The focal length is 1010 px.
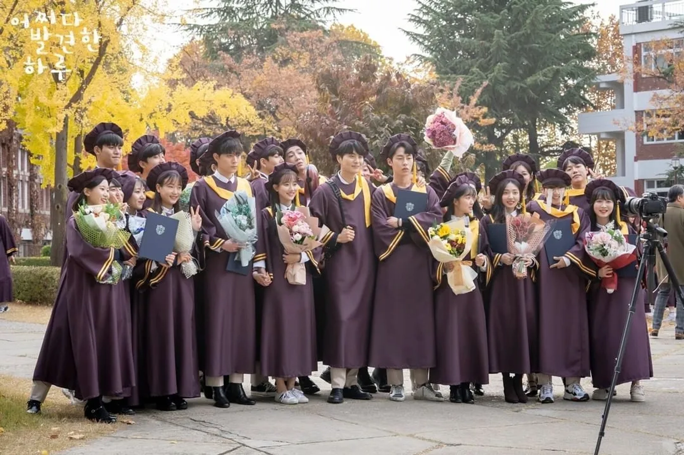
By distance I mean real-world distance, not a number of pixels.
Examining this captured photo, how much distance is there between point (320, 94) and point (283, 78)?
11.0 metres

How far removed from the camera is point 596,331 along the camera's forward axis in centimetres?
876

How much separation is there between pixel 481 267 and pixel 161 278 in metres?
2.70

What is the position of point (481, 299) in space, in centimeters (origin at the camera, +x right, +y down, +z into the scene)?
(119, 62, 862)

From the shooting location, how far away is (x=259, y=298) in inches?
335

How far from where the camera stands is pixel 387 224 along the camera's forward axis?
28.1ft

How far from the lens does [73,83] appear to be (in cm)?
1973

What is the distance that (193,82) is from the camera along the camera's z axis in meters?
37.5

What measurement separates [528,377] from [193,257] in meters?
3.23

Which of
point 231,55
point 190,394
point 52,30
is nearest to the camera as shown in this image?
point 190,394

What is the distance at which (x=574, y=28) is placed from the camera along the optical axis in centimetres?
4112

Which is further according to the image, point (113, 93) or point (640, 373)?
point (113, 93)

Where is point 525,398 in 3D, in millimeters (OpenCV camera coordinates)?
(1571, 1470, 8672)

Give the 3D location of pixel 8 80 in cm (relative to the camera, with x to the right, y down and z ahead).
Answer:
(-615, -271, 1864)

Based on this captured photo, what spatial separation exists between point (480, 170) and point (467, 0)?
7.01 metres

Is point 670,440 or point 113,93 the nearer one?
point 670,440

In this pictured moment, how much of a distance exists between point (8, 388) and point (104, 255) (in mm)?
2473

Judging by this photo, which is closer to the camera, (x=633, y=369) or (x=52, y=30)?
(x=633, y=369)

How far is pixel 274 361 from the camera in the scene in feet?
27.2

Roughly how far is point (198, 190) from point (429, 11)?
114 feet

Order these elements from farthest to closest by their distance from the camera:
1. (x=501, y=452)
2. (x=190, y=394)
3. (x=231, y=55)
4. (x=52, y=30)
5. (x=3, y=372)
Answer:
(x=231, y=55) > (x=52, y=30) > (x=3, y=372) > (x=190, y=394) > (x=501, y=452)

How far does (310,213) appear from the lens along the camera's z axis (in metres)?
8.61

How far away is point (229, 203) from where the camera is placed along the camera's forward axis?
811cm
